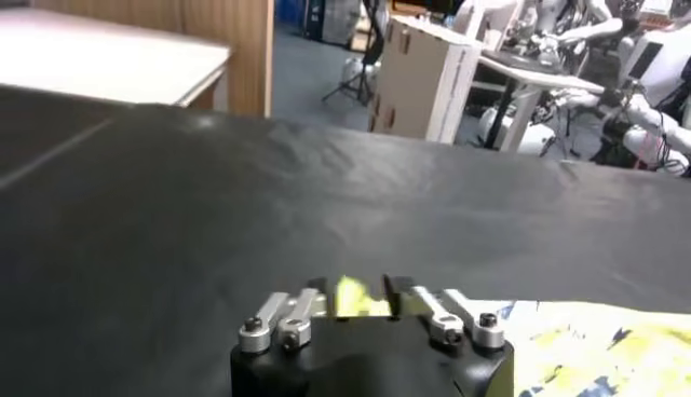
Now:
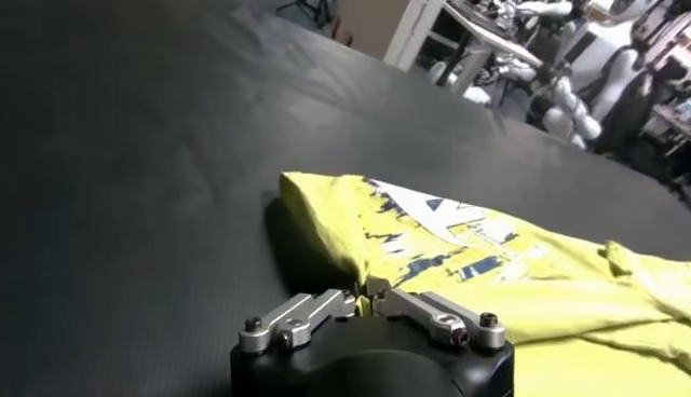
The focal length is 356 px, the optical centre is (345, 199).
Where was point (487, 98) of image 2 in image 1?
[550, 132]
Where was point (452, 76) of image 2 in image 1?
[506, 119]
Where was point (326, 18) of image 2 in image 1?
[369, 96]
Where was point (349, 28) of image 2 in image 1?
[390, 102]
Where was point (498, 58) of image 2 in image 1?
[551, 92]
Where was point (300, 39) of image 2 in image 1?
[337, 140]
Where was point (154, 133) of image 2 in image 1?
[191, 287]
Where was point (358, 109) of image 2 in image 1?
[403, 202]
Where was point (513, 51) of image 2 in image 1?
[566, 85]
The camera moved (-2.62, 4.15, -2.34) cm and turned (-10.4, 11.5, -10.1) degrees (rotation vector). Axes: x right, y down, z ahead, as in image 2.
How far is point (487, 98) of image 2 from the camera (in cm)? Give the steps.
Match in image 1: (550, 132)
Lens distortion: small
With the camera's turn undone = (550, 132) rotated by (10.4, -11.5, 10.1) degrees = (483, 102)
Shift in x = 483 - 487 = -4 px, too small to triangulate
Depth by eye ≈ 291.7 cm
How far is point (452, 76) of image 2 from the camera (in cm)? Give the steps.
Match in image 1: (506, 119)
Lens distortion: small
With the camera's turn undone = (506, 119) rotated by (10.4, -11.5, 10.1) degrees = (449, 80)
Shift in y = 80 - 76 = 4 px, too small to triangulate
Depth by eye ≈ 280.5 cm
